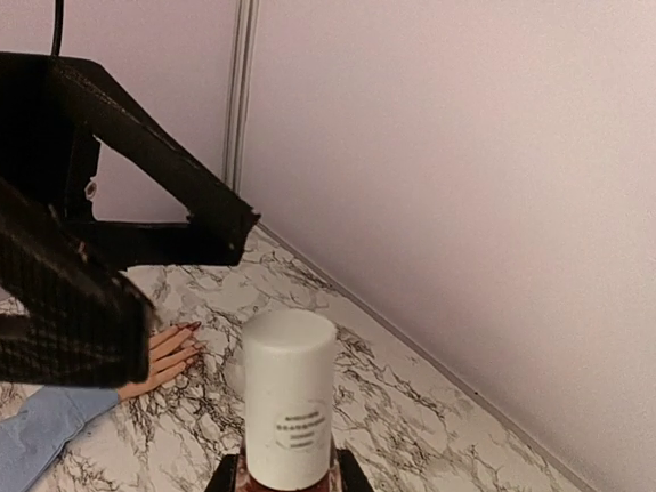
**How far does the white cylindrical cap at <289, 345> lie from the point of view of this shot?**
6.3 cm.

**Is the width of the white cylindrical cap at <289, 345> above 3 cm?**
No.

